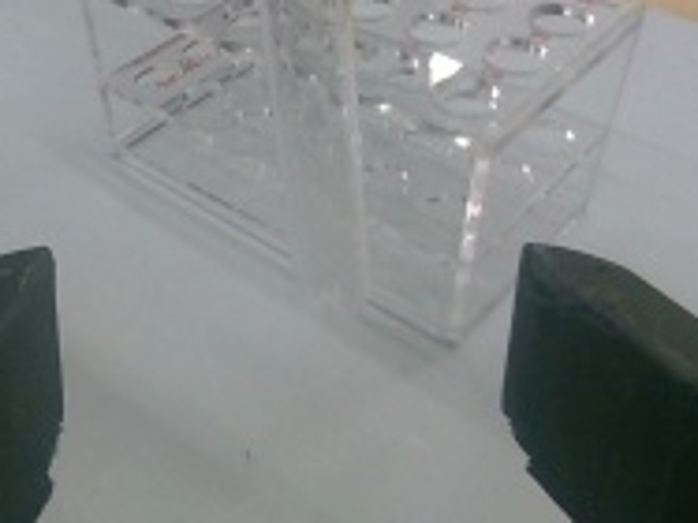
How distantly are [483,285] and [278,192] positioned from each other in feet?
0.23

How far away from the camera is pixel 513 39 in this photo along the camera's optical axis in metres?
0.23

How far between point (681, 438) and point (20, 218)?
0.829ft

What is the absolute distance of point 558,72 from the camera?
8.54 inches

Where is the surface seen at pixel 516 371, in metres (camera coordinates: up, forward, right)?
(-0.014, 0.103, 0.020)

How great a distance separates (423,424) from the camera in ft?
0.74

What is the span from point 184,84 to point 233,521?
0.502 ft

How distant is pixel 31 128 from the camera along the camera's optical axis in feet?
1.05

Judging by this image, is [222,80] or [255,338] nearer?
[255,338]

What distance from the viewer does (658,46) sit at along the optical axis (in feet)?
1.20

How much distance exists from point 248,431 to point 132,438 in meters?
0.03

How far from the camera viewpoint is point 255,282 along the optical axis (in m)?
0.26

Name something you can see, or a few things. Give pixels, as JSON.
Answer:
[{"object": "clear rack", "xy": [371, 106]}]

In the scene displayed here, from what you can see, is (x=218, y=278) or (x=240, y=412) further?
(x=218, y=278)

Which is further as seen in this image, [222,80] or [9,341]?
[222,80]

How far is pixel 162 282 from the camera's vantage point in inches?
10.20

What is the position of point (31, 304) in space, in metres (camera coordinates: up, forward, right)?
(-0.005, 0.087, -0.036)

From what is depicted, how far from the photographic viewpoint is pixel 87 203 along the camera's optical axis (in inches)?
11.28
